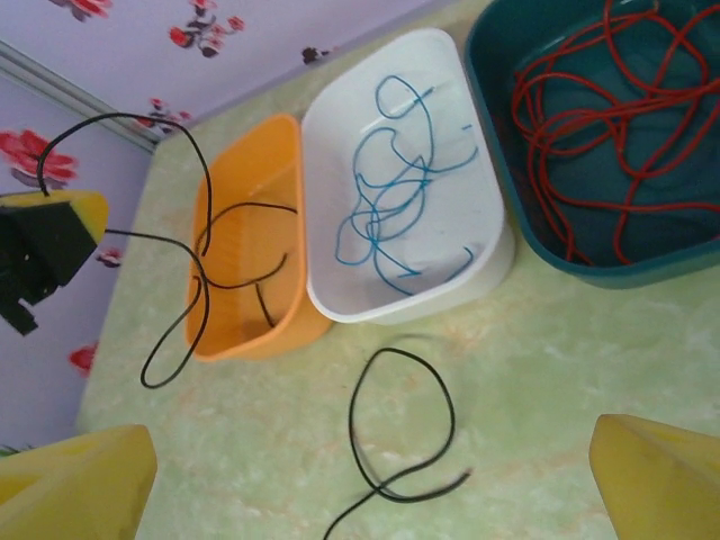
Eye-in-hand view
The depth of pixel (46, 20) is 59.3 cm.
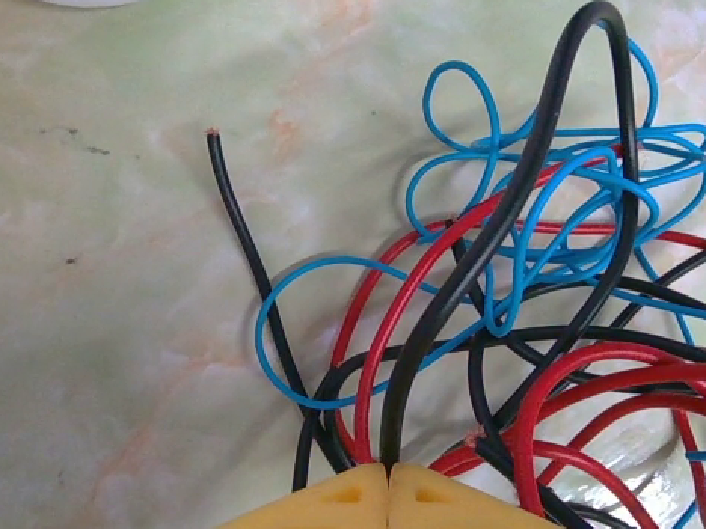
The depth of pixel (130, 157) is 16.1 cm.
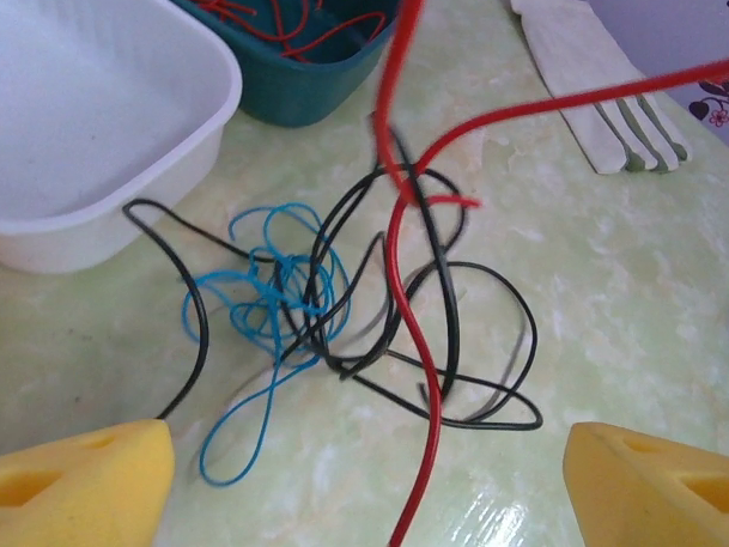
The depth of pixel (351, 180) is 32.9 cm.
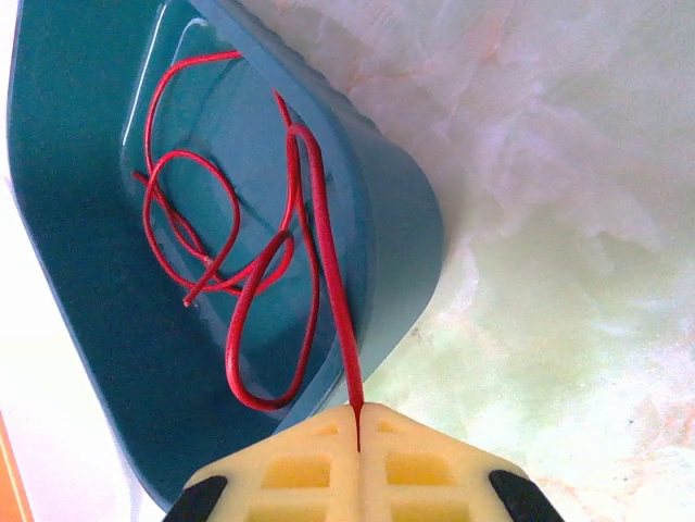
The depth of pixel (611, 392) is 12.0 cm.
